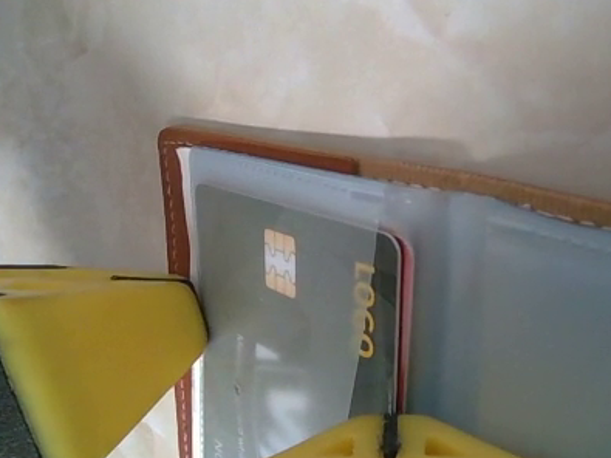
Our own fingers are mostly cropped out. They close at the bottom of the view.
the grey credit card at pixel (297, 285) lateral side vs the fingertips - left
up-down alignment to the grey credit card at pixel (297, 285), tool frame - up 0.5 in
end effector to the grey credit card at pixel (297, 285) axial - 1.0 in
